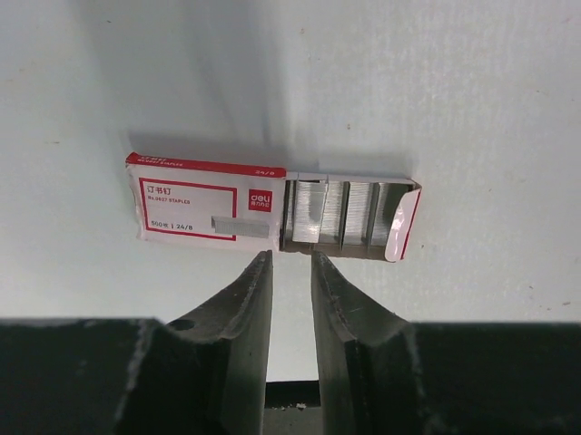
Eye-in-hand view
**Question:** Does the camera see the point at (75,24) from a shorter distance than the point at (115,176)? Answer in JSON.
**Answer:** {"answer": true}

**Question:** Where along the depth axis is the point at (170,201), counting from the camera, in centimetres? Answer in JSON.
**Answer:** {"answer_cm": 15.8}

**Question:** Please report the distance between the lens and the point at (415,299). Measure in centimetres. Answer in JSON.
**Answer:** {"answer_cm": 19.2}

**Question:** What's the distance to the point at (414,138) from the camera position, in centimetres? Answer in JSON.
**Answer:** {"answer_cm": 14.9}

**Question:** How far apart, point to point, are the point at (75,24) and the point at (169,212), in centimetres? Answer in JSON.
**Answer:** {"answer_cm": 8.1}

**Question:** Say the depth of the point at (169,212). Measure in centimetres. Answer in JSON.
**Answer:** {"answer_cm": 16.0}

